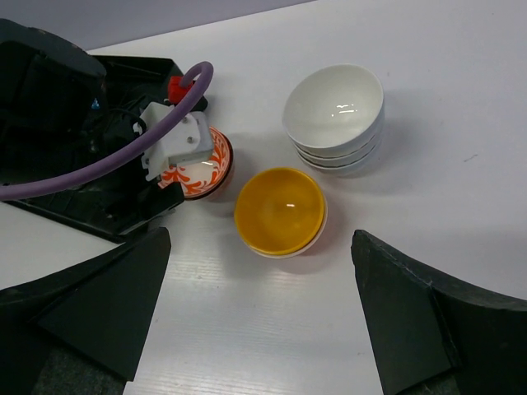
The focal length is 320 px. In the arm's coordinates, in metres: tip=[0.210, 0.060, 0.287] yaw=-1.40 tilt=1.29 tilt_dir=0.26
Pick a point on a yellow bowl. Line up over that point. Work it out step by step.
Yellow bowl: pixel (278, 213)
Spot straight below the gripper: (336, 297)
Gap right in the image ≈ -0.064 m
Gap up in the image ≈ 0.105 m
Image right, in the arm's axes = (cos(yaw), sin(yaw)) = (cos(-1.40), sin(-1.40)) = (0.170, -0.985)
Image up, in the arm's axes = (-sin(yaw), cos(yaw)) = (0.985, 0.170)
Move = gap right × image right + gap up × image up = -0.064 × (0.170, -0.985) + 0.105 × (0.985, 0.170) = (0.093, 0.081) m
New position = tip + move = (0.210, 0.060) + (0.093, 0.081) = (0.303, 0.141) m
Length of the move = √(0.093² + 0.081²) = 0.123 m
Lined up to begin with (within 0.02 m)? 0.123 ≥ 0.02, so no
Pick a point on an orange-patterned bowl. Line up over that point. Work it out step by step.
Orange-patterned bowl: pixel (196, 184)
Spot straight below the gripper: (336, 297)
Gap right in the image ≈ -0.194 m
Gap up in the image ≈ 0.166 m
Image right, in the arm's axes = (cos(yaw), sin(yaw)) = (cos(-1.40), sin(-1.40)) = (0.170, -0.985)
Image up, in the arm's axes = (-sin(yaw), cos(yaw)) = (0.985, 0.170)
Move = gap right × image right + gap up × image up = -0.194 × (0.170, -0.985) + 0.166 × (0.985, 0.170) = (0.131, 0.219) m
New position = tip + move = (0.210, 0.060) + (0.131, 0.219) = (0.341, 0.279) m
Length of the move = √(0.131² + 0.219²) = 0.255 m
Lined up to begin with (within 0.02 m)? 0.255 ≥ 0.02, so no
